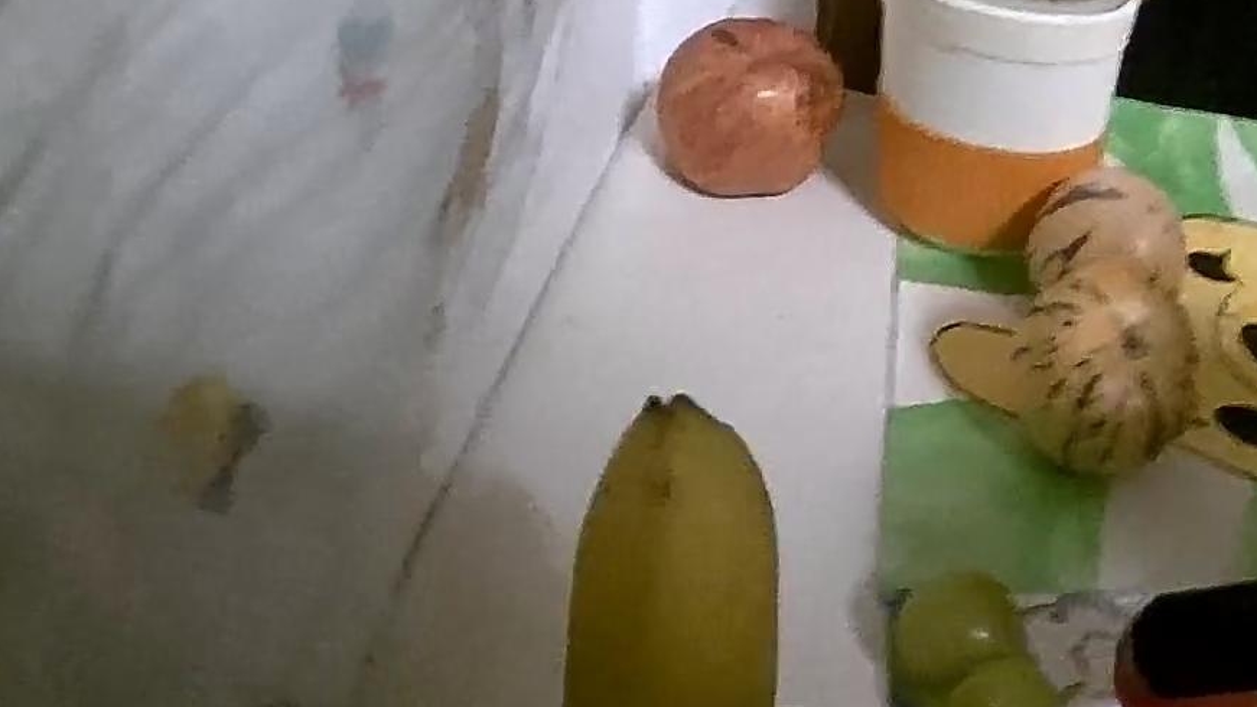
The brownish round fruit at pixel (751, 94): how wide?

Approx. 0.062 meters.

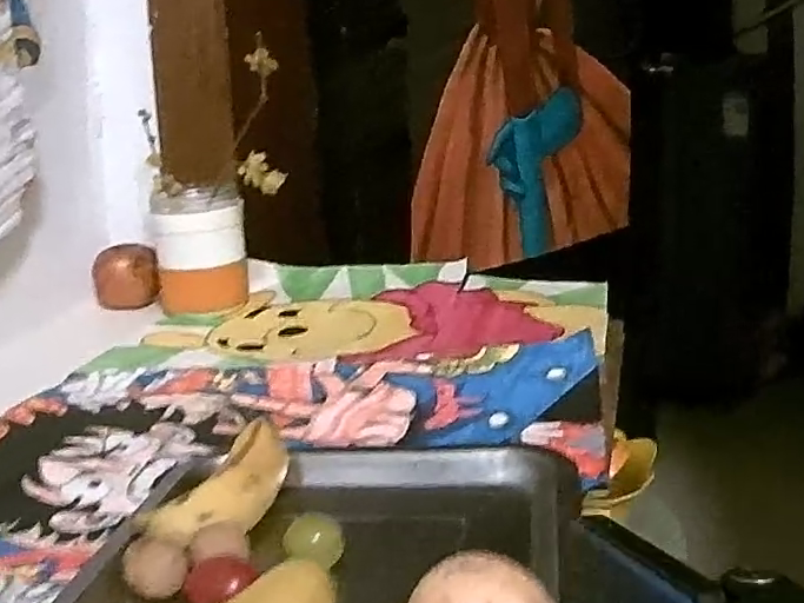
The jar: how wide?

Approx. 0.076 meters.

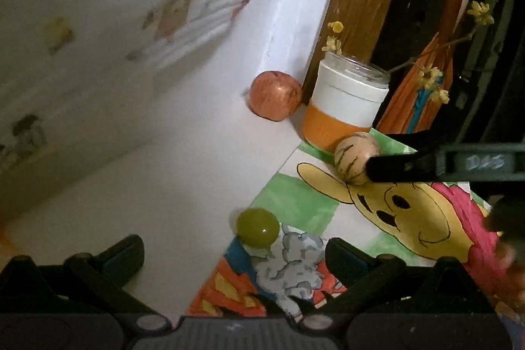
The green grape: how wide?

Approx. 0.027 meters.

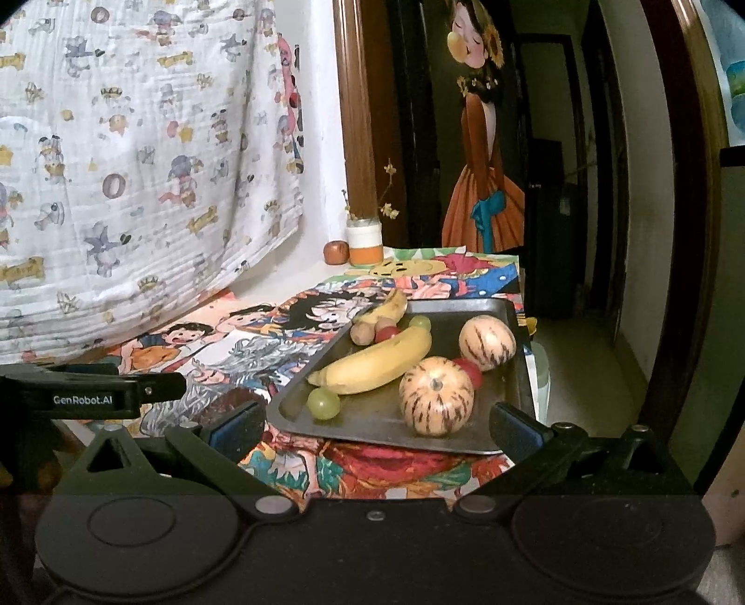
The round brown fruit at pixel (487, 343): how wide?

Approx. 0.049 meters.

